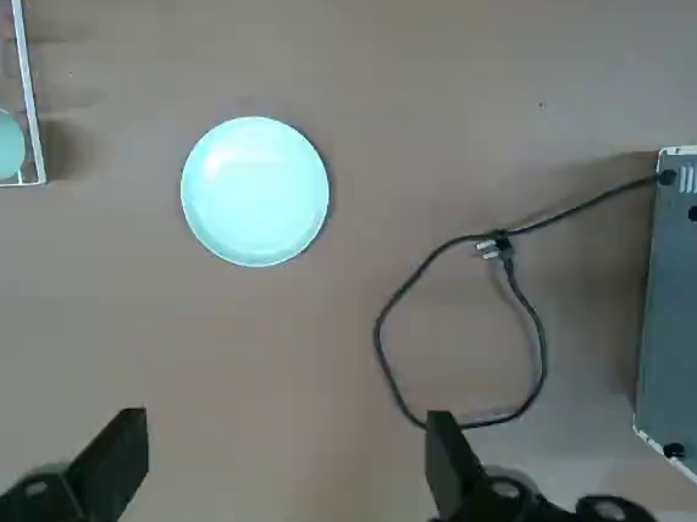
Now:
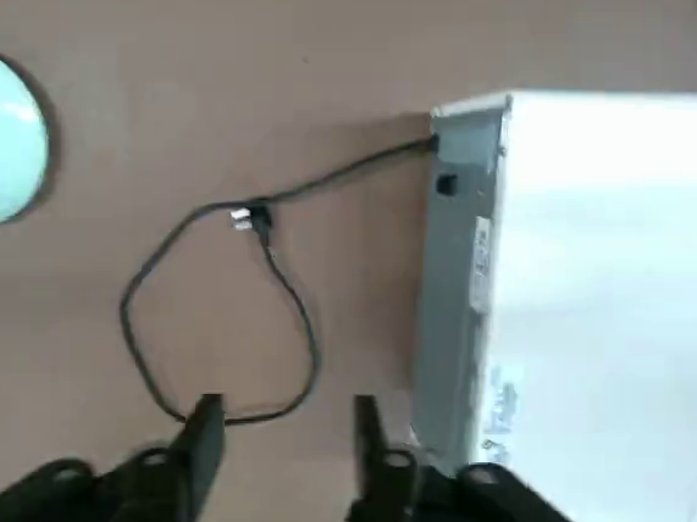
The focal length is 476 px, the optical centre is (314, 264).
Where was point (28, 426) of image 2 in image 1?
[290, 435]
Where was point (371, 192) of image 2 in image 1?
[596, 219]
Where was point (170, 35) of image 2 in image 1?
[430, 102]
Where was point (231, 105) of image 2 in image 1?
[478, 154]
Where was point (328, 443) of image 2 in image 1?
[552, 443]
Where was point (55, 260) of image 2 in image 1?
[324, 291]
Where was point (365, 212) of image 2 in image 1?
[590, 237]
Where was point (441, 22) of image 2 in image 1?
[660, 73]
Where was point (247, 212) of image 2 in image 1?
[491, 243]
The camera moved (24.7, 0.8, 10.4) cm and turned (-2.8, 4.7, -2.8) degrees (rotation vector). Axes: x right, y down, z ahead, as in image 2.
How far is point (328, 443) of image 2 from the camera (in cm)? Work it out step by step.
In image 1: (552, 443)
Lens distortion: small
Without the rotation = (552, 443) rotated by (2.8, -4.7, 2.8) degrees = (494, 421)
Disparity in x = 494 - 328 = 166 px
Pixels from centre = 494 - 314 = 180 px
Depth = (focal length * move right - pixels from centre * move ahead) / disparity = (476 * 24.7 - 180 * 10.4) / 166 = (11757.2 - 1872) / 166 = 9885.2 / 166 = 59.5 cm
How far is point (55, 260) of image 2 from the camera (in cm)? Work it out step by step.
In image 1: (324, 291)
Lens distortion: small
Without the rotation = (324, 291) rotated by (2.8, -4.7, 2.8) degrees = (284, 267)
Disparity in x = 284 - 55 = 229 px
Pixels from centre = 284 - 314 = -30 px
Depth = (focal length * move right - pixels from centre * move ahead) / disparity = (476 * 24.7 - (-30) * 10.4) / 229 = (11757.2 - (-312)) / 229 = 12069.2 / 229 = 52.7 cm
